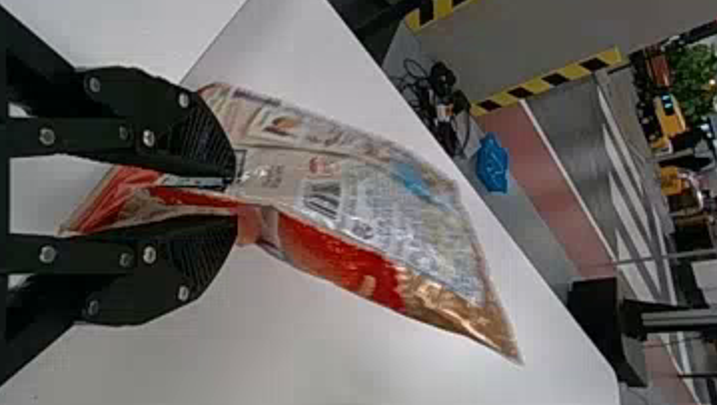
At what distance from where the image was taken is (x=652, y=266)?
6.17m

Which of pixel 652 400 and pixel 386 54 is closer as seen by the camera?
pixel 386 54

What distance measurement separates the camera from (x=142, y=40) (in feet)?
0.89

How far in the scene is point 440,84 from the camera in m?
2.21

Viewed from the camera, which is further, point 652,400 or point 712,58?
point 712,58

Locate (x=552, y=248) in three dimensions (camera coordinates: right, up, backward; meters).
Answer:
(1.318, -0.312, -2.908)

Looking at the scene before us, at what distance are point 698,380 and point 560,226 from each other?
5.34 m

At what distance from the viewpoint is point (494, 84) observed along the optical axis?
2274 mm

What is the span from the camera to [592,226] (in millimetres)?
4047

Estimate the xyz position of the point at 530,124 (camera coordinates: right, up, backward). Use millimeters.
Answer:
(1336, 607, -3312)

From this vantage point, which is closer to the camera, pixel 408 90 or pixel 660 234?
pixel 408 90

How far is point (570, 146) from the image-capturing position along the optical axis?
411.1 centimetres

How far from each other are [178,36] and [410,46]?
201.2cm

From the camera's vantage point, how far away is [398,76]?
1985mm

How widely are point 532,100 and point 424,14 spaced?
1.72 metres

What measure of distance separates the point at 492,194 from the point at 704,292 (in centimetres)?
859.0

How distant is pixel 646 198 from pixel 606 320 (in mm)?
5727

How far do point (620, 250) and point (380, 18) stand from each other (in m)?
4.55

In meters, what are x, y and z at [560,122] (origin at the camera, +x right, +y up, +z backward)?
(1.924, 0.763, -4.047)

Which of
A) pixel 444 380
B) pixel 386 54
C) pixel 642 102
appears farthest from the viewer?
pixel 642 102

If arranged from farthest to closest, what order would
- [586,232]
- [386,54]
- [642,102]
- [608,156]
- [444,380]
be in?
[642,102], [608,156], [586,232], [386,54], [444,380]

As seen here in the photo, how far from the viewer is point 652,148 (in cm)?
867.8

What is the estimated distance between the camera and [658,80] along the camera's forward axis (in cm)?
784.5
